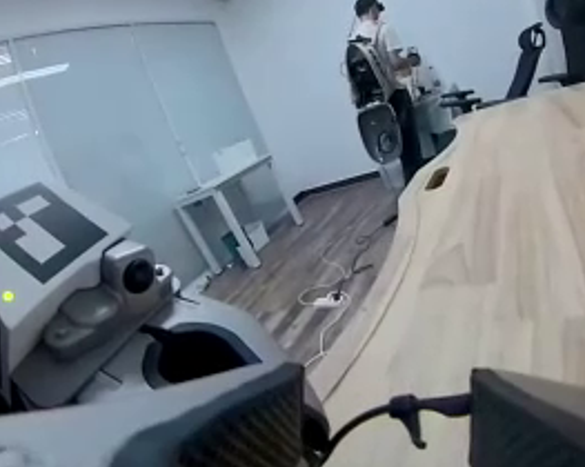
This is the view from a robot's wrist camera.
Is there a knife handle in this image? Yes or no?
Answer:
no
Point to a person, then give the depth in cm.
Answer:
column 374, row 70, 217 cm
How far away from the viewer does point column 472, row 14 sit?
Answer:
approximately 244 cm
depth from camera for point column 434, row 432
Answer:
approximately 18 cm
